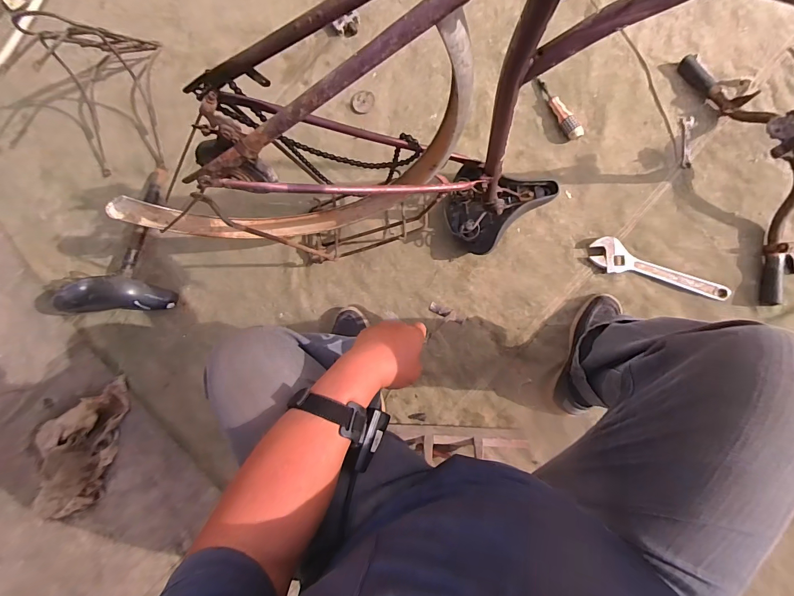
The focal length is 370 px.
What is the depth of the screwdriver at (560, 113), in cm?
85.6
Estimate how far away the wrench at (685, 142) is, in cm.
83.2
